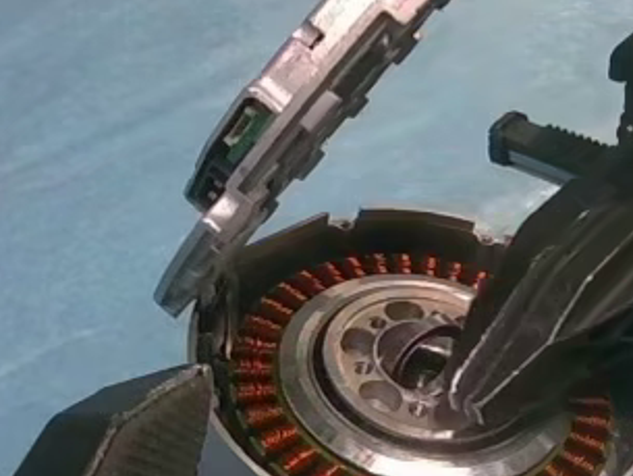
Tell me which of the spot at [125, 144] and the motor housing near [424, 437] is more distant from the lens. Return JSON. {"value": "spot at [125, 144]"}
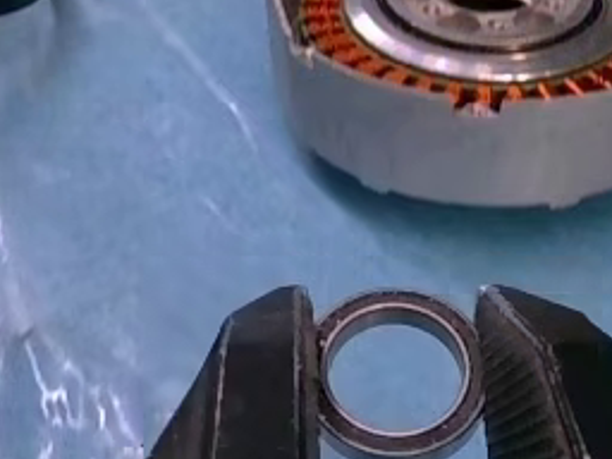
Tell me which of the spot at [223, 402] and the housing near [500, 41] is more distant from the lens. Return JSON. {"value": "housing near [500, 41]"}
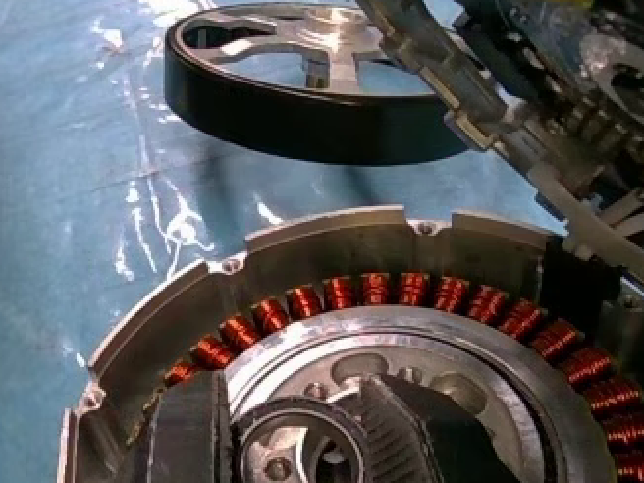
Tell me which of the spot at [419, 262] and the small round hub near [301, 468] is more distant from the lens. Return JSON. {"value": "spot at [419, 262]"}
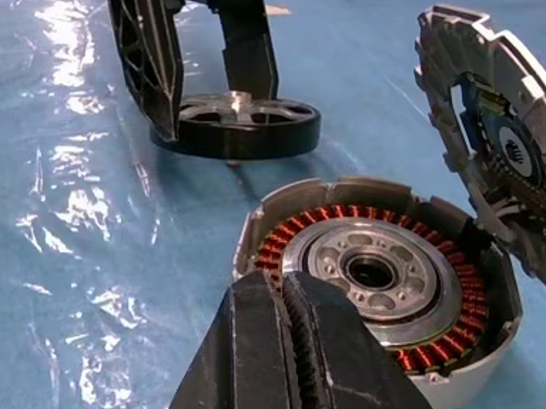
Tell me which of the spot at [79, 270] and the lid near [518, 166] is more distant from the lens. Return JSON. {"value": "spot at [79, 270]"}
